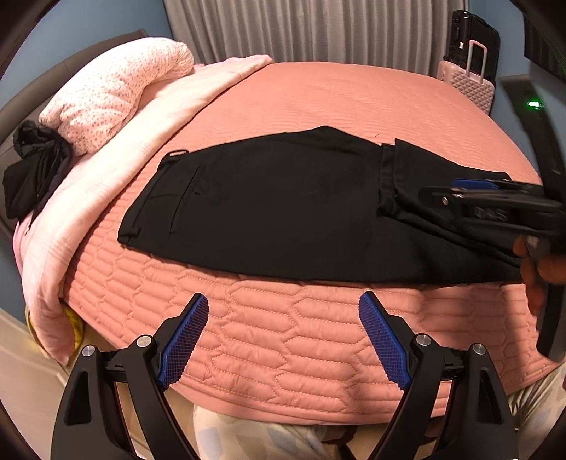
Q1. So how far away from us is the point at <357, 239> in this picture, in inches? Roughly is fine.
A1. Approx. 8 inches.

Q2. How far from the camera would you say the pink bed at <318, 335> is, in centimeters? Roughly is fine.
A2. Approx. 15 centimeters.

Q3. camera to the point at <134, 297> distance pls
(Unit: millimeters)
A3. Approx. 216 millimeters.

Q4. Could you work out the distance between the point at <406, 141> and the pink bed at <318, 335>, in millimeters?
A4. Approx. 332 millimeters.

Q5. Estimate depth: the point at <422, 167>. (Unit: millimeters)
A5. Approx. 245 millimeters.

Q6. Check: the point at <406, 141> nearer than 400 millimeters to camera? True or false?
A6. True.

